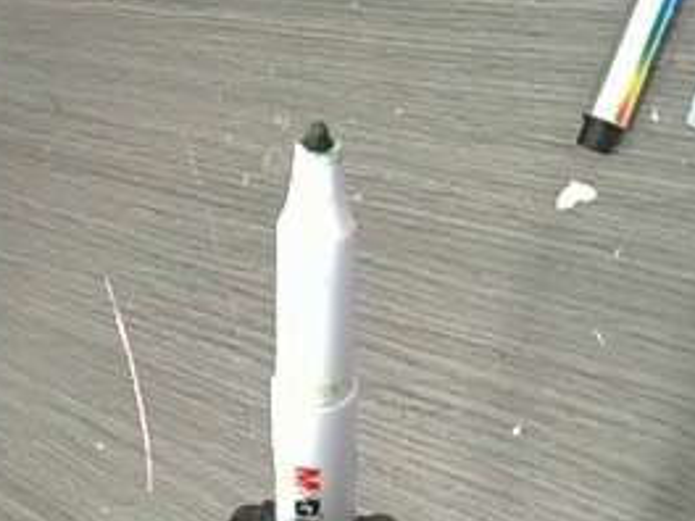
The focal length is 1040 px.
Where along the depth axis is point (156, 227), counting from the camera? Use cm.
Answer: around 36.7 cm
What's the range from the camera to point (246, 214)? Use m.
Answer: around 0.342 m
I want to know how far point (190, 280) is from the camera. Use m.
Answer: around 0.354 m
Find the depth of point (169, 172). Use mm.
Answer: around 367 mm
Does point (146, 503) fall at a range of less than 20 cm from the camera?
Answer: no
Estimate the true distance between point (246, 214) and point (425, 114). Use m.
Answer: around 0.072 m
